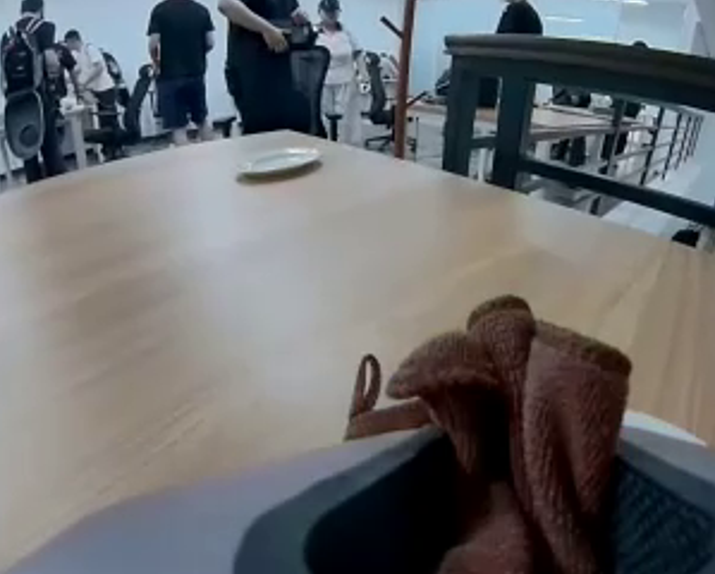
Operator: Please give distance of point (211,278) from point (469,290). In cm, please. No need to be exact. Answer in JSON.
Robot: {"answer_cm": 24}
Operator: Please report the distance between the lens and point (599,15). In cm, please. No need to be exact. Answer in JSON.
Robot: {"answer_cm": 300}
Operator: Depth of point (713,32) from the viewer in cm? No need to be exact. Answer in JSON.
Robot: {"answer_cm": 223}
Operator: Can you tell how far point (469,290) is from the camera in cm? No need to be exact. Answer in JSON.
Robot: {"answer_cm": 31}
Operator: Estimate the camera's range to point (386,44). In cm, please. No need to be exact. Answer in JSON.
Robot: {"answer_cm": 527}
